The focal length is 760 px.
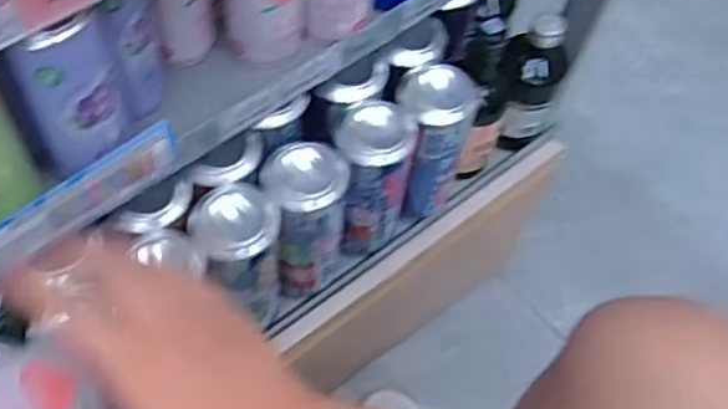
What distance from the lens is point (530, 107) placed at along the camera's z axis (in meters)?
0.790

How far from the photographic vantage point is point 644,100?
1.350m

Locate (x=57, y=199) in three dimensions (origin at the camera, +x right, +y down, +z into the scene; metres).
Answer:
(-0.198, -0.003, 0.480)

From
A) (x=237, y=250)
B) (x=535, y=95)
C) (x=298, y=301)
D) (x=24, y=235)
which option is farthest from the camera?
(x=535, y=95)

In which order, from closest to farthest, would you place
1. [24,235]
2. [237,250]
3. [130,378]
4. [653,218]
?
[130,378] < [24,235] < [237,250] < [653,218]

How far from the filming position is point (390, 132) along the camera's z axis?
0.616 metres

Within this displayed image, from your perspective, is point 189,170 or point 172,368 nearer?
point 172,368

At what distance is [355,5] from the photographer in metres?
0.589

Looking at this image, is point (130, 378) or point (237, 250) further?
point (237, 250)

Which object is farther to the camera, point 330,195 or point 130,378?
point 330,195

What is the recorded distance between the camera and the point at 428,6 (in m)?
0.661

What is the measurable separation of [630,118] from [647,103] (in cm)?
3.7

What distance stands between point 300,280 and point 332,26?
0.772 ft

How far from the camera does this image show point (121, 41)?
0.477 meters

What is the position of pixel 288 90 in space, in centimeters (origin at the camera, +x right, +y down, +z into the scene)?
(-6.0, -9.0, 59.8)

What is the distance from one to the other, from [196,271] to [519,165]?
42.9 cm

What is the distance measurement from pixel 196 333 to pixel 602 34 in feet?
3.960

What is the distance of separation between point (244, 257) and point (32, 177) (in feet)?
0.530

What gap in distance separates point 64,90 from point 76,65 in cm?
1.7

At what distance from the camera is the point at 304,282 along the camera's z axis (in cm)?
70.2

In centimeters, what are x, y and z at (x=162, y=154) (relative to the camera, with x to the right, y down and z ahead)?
(-14.3, -3.5, 52.9)

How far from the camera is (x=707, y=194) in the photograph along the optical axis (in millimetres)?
1309

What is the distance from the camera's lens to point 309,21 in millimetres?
592
